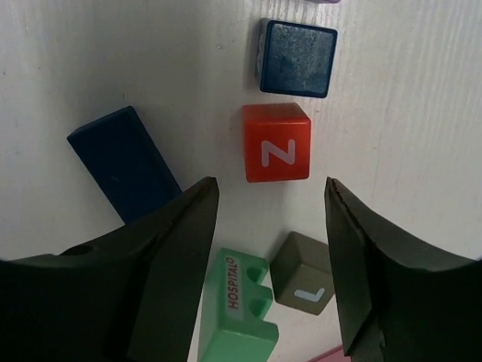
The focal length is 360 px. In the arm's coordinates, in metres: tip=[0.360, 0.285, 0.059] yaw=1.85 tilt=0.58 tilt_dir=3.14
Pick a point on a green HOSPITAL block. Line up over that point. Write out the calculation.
Green HOSPITAL block: at (235, 333)
Spot straight below the gripper: (265, 172)
Error right in the image ~ -0.018 m
Error up in the image ~ -0.066 m
Image right, in the arm's axes = (cos(yaw), sin(yaw)) = (cos(1.85), sin(1.85)) = (-0.276, 0.961)
Image up, in the arm's axes = (-sin(yaw), cos(yaw)) = (-0.961, -0.276)
Move = error right * image right + error up * image up = -0.018 * (-0.276, 0.961) + (-0.066) * (-0.961, -0.276) = (0.068, 0.001) m
Target = tip + move = (0.360, 0.285) + (0.068, 0.001) = (0.428, 0.286) m
Distance to move = sqrt(0.068**2 + 0.001**2) = 0.068 m
Lined up before moving (within 0.02 m)? 0.068 >= 0.02, so no
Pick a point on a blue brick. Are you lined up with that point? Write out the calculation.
Blue brick: at (115, 146)
Spot straight below the gripper: (265, 172)
Error right in the image ~ -0.068 m
Error up in the image ~ 0.010 m
Image right, in the arm's axes = (cos(yaw), sin(yaw)) = (cos(1.85), sin(1.85)) = (-0.276, 0.961)
Image up, in the arm's axes = (-sin(yaw), cos(yaw)) = (-0.961, -0.276)
Move = error right * image right + error up * image up = -0.068 * (-0.276, 0.961) + 0.010 * (-0.961, -0.276) = (0.009, -0.068) m
Target = tip + move = (0.360, 0.285) + (0.009, -0.068) = (0.369, 0.217) m
Distance to move = sqrt(0.009**2 + (-0.068)**2) = 0.069 m
Lined up (within 0.02 m)? 0.069 >= 0.02, so no
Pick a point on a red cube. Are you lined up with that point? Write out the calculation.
Red cube: at (276, 128)
Spot straight below the gripper: (265, 172)
Error right in the image ~ 0.005 m
Error up in the image ~ 0.020 m
Image right, in the arm's axes = (cos(yaw), sin(yaw)) = (cos(1.85), sin(1.85)) = (-0.276, 0.961)
Image up, in the arm's axes = (-sin(yaw), cos(yaw)) = (-0.961, -0.276)
Move = error right * image right + error up * image up = 0.005 * (-0.276, 0.961) + 0.020 * (-0.961, -0.276) = (-0.021, -0.001) m
Target = tip + move = (0.360, 0.285) + (-0.021, -0.001) = (0.339, 0.284) m
Distance to move = sqrt((-0.021)**2 + (-0.001)**2) = 0.021 m
Lined up (within 0.02 m)? 0.021 >= 0.02, so no
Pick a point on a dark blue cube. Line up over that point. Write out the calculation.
Dark blue cube: at (297, 51)
Spot straight below the gripper: (265, 172)
Error right in the image ~ 0.013 m
Error up in the image ~ 0.053 m
Image right, in the arm's axes = (cos(yaw), sin(yaw)) = (cos(1.85), sin(1.85)) = (-0.276, 0.961)
Image up, in the arm's axes = (-sin(yaw), cos(yaw)) = (-0.961, -0.276)
Move = error right * image right + error up * image up = 0.013 * (-0.276, 0.961) + 0.053 * (-0.961, -0.276) = (-0.055, -0.002) m
Target = tip + move = (0.360, 0.285) + (-0.055, -0.002) = (0.305, 0.283) m
Distance to move = sqrt((-0.055)**2 + (-0.002)**2) = 0.055 m
Lined up before moving (within 0.02 m)? 0.055 >= 0.02, so no
